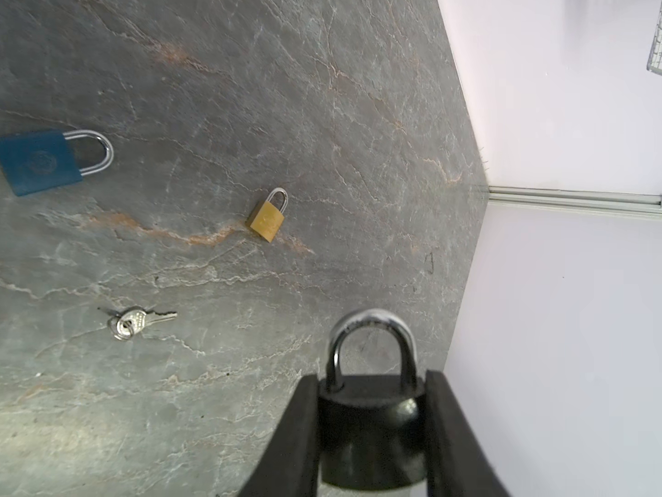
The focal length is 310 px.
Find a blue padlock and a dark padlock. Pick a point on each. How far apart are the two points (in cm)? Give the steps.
Blue padlock: at (34, 156), depth ≈ 14.2 cm
Dark padlock: at (370, 406), depth ≈ 7.7 cm
Gap across the image ≈ 16.9 cm
Depth gap = 14.2 - 7.7 = 6.5 cm
Total distance = √(gap across the image² + depth gap²) = √(16.9² + 6.5²) = 18.1 cm
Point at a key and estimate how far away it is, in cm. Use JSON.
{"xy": [135, 320], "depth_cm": 18.9}
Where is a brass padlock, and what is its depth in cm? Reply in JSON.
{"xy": [266, 218], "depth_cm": 24.8}
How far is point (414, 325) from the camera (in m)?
0.52
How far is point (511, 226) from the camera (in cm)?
80.2
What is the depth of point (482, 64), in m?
0.56
